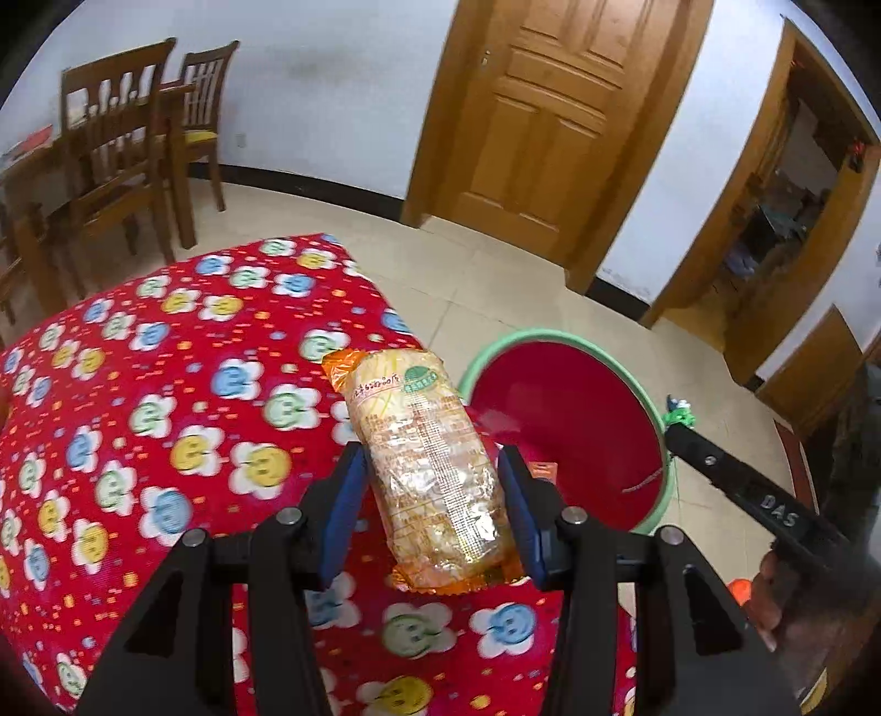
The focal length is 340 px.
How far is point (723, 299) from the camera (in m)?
2.292
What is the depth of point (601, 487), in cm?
39.0
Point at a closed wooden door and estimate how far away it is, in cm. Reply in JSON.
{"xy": [550, 104], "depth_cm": 114.6}
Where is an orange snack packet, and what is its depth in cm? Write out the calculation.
Pixel: (427, 457)
Opposite edges: (373, 482), (485, 446)
Size in pixels = √((485 − 373)² + (482 − 446)²) = 118 px
Physical size ≈ 4.0 cm
Depth = focal length × physical size ÷ size in pixels = 340 × 4.0 ÷ 118 = 11.5 cm
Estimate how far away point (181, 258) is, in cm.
109.5
